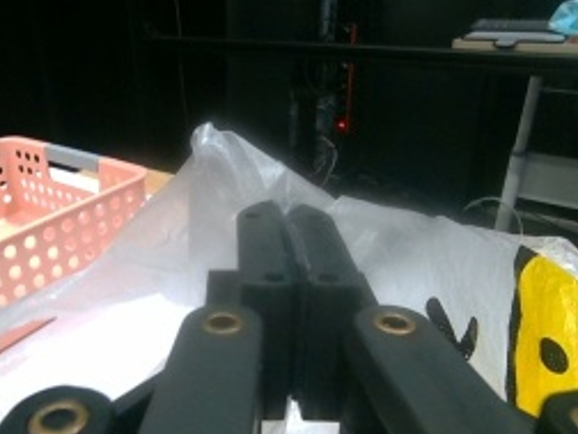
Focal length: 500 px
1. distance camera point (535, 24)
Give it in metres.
~1.28 m
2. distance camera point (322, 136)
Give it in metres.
~2.03 m
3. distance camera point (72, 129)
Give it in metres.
~1.51 m
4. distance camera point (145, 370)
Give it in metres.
~0.30 m
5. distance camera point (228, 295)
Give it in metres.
~0.08 m
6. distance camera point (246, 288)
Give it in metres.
~0.08 m
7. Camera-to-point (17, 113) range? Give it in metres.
~1.29 m
